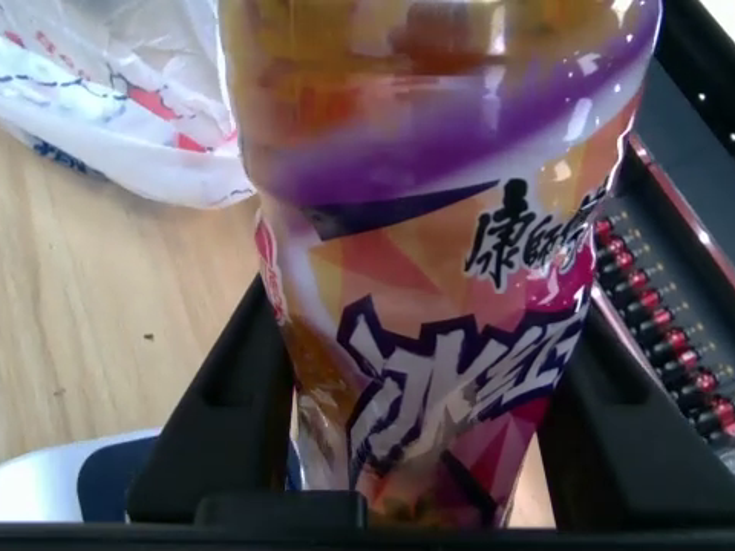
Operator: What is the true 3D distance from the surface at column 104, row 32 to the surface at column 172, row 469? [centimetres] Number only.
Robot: 47.0
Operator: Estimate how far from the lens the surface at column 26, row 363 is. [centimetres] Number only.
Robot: 21.4
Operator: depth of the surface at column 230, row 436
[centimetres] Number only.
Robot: 7.4
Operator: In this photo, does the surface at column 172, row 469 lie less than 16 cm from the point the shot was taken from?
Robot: yes
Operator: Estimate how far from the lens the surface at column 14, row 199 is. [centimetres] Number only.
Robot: 25.4
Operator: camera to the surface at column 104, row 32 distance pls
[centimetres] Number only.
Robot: 42.5
